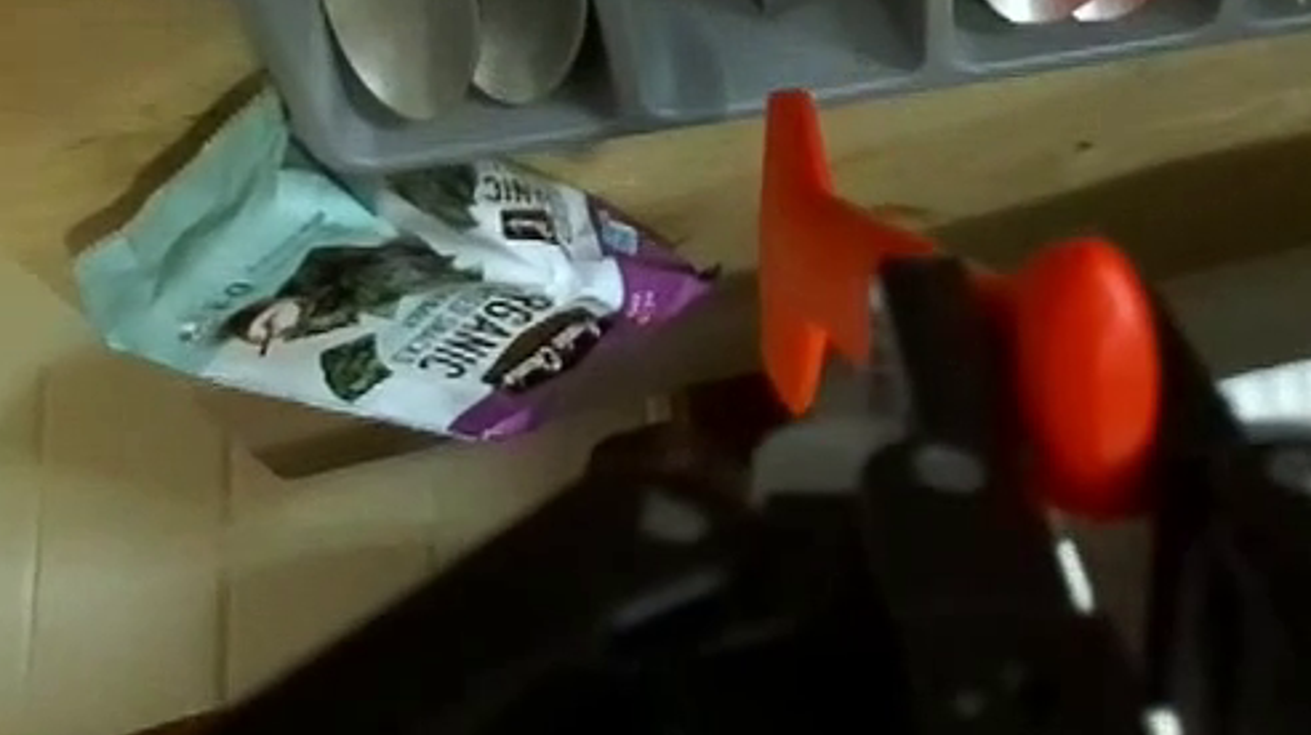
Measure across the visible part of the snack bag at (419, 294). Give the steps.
Actual size ≈ 13.1 cm
Opposite edges: (136, 207), (620, 356)
Size in the image = sqrt((620 - 136)^2 + (356 - 207)^2) = 506 px
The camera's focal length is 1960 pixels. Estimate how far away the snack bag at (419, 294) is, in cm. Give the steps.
Depth = focal length * actual size / size in the image = 1960 * 13.1 / 506 = 50.7 cm
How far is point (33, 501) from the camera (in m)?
0.750
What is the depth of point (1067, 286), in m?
0.152
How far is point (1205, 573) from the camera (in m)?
0.125
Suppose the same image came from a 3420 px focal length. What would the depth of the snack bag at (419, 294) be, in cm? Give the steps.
Depth = focal length * actual size / size in the image = 3420 * 13.1 / 506 = 88.5 cm
